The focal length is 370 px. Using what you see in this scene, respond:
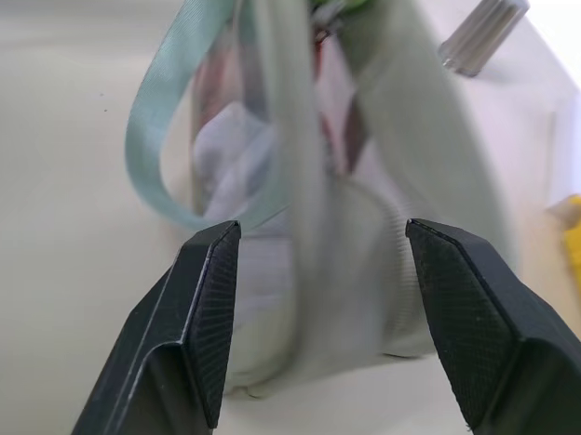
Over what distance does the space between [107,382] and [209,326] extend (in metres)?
0.020

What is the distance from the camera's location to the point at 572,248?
0.347 m

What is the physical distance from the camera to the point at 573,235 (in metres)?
0.348

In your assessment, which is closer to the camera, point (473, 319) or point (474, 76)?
point (473, 319)

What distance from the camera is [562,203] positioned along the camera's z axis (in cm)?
36.2

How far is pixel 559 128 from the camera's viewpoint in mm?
440

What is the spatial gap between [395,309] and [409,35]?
0.375 ft

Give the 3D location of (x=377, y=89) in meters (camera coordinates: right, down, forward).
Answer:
(0.037, -0.054, 0.154)

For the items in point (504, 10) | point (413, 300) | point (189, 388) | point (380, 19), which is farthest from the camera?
point (504, 10)

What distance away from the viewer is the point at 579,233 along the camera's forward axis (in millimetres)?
341

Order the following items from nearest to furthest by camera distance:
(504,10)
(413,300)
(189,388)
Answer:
(189,388)
(413,300)
(504,10)

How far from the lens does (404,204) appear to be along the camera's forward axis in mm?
127

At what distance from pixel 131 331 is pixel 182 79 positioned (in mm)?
165

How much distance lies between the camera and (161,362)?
5.7cm

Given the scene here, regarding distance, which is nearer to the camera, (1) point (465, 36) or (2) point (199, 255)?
(2) point (199, 255)

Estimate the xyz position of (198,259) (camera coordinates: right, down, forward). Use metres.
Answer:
(-0.018, 0.008, 0.073)

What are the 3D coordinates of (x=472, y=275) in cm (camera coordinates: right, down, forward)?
(3.4, 1.1, 6.9)

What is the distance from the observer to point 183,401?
0.062 metres

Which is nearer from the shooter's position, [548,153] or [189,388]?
[189,388]

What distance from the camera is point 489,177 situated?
0.408 feet

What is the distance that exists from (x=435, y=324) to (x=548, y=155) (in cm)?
44.1

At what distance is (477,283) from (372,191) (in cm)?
6.3
